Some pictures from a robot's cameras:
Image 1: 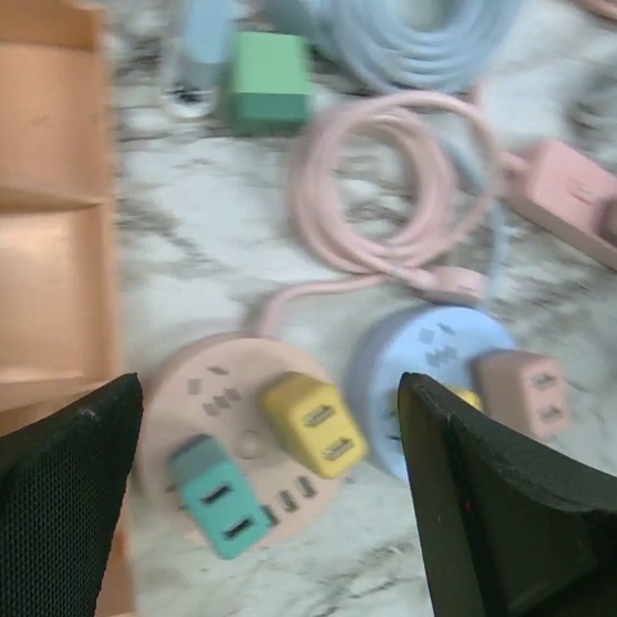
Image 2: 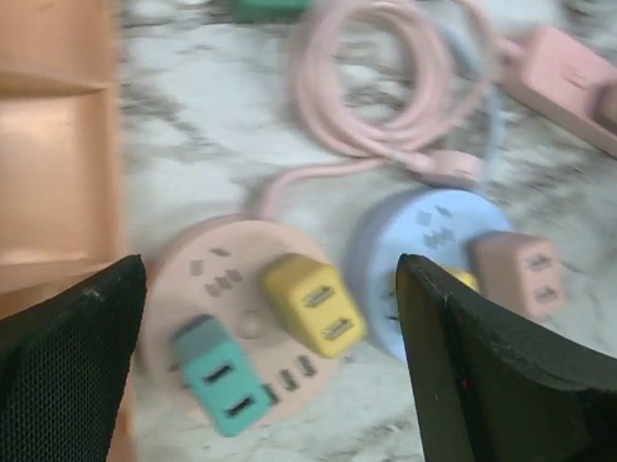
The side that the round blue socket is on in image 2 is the right.
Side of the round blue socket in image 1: right.
